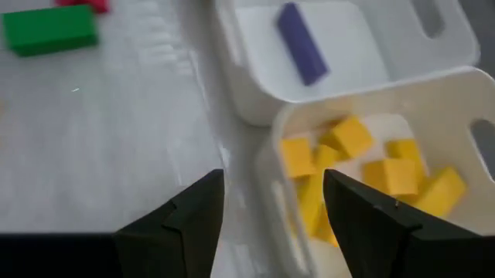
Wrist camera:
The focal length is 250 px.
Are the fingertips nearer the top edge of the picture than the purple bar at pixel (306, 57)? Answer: No.
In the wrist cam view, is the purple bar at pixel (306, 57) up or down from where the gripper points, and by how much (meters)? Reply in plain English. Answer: Offset is 0.046 m up.
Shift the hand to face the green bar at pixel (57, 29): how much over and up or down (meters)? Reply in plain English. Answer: 0.157 m left and 0.068 m up.
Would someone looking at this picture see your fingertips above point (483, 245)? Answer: Yes.
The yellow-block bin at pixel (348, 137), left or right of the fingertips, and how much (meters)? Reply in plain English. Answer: Looks like 0.075 m right.
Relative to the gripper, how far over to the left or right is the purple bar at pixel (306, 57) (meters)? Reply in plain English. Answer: Roughly 0.046 m right for the purple bar at pixel (306, 57).
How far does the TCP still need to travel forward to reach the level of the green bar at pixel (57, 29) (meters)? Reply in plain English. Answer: I'd say 0.114 m.
